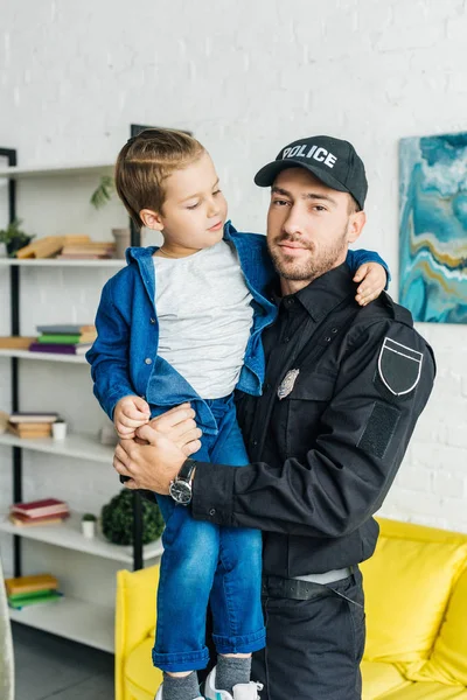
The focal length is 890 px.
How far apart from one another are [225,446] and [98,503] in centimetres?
289

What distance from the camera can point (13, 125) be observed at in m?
4.79

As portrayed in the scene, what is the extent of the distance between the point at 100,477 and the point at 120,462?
2840mm

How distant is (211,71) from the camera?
397 centimetres

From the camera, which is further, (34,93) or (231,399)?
(34,93)

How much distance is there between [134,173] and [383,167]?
1.77 meters

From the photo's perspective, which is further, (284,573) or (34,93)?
(34,93)

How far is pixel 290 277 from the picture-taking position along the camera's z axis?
1873 millimetres

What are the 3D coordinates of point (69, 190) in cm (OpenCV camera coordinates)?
(-84, -82, 460)

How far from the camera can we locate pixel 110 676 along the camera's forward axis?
4.14 meters

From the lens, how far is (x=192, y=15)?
4.02 meters

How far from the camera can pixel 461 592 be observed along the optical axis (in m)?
3.06

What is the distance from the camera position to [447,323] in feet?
11.0

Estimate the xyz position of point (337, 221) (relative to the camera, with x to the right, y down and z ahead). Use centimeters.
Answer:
(22, -27, 186)

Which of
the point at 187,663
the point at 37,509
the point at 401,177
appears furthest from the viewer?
the point at 37,509

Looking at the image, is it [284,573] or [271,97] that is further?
[271,97]

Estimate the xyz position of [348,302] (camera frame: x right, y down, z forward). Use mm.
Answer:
(242, -100, 1884)

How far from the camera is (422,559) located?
318 cm

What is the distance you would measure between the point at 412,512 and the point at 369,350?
6.49 feet

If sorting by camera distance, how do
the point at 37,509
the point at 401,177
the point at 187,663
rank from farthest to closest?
the point at 37,509, the point at 401,177, the point at 187,663

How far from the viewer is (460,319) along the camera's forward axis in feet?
10.9

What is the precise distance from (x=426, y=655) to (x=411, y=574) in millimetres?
274

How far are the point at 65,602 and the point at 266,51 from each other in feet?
9.45
